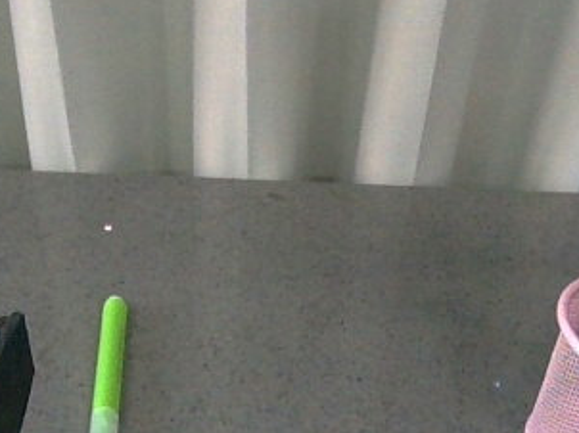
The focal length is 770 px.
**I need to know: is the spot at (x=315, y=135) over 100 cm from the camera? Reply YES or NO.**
NO

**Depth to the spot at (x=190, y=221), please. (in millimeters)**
Approx. 618 mm

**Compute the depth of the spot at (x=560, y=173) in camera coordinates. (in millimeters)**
Approx. 697 mm

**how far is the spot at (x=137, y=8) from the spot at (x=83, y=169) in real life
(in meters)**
Approx. 0.149 m

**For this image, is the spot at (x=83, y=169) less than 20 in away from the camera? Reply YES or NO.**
NO

